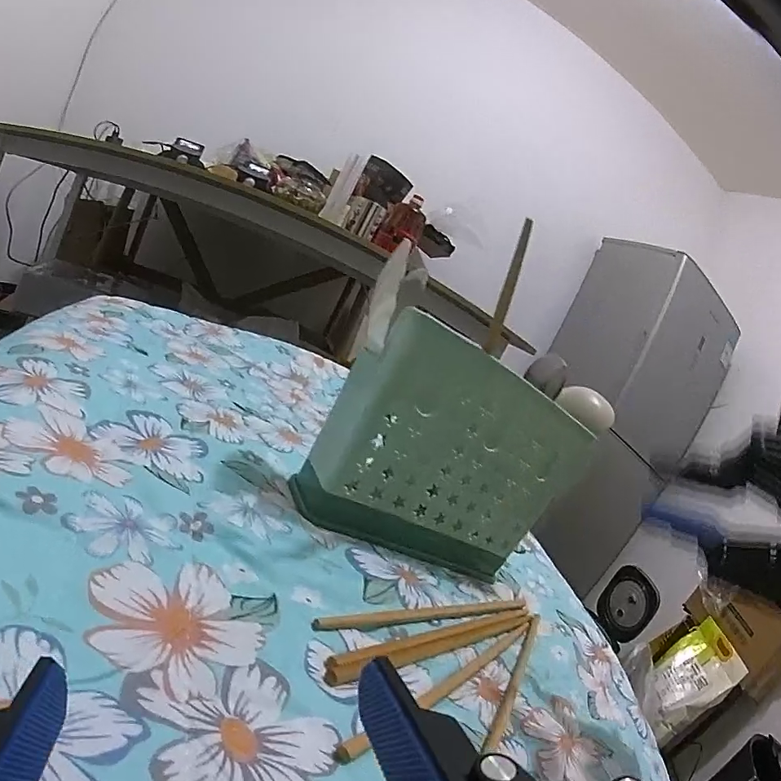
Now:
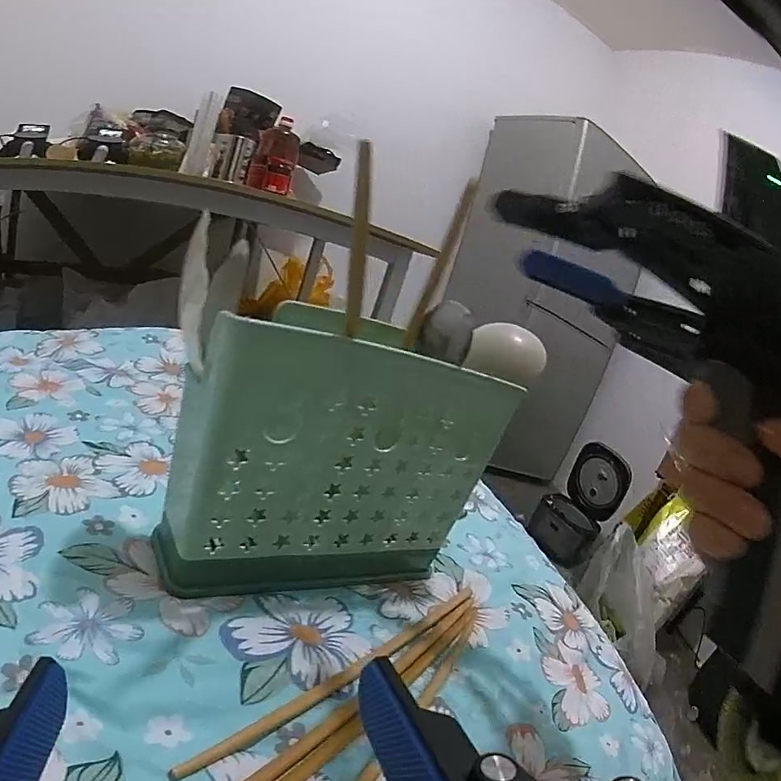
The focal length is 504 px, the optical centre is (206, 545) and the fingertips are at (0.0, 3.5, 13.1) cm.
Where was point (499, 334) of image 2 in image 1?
[582, 394]
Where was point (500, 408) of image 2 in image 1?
[576, 448]
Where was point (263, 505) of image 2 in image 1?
[396, 465]
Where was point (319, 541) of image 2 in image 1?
[424, 513]
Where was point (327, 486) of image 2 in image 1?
[443, 464]
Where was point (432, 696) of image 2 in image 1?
[495, 654]
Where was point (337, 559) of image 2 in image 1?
[432, 535]
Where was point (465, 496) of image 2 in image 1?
[530, 527]
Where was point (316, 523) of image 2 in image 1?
[427, 495]
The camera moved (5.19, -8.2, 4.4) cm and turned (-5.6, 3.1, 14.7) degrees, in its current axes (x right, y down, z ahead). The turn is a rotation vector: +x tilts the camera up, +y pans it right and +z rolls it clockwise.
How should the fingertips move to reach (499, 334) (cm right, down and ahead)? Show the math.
Match in image 1: (582, 394)
Lens distortion: too large to triangulate
Depth ≈ 23.9 cm
Right of the camera ≈ 17.1 cm
Down from the camera ≈ -12.3 cm
Offset = (right, down, depth) - fingertips = (17.1, -12.3, 23.9) - (0.0, 3.5, 13.1) = (17.1, -15.8, 10.8) cm
Between the fingers? no
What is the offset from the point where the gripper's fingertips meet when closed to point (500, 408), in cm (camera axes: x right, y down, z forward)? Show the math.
Match in image 1: (576, 448)
Lens distortion: too large to triangulate
Depth ≈ 23.5 cm
Right of the camera ≈ 16.1 cm
Down from the camera ≈ -7.5 cm
Offset = (right, down, depth) - fingertips = (16.1, -7.5, 23.5) - (0.0, 3.5, 13.1) = (16.1, -11.0, 10.4) cm
Between the fingers? no
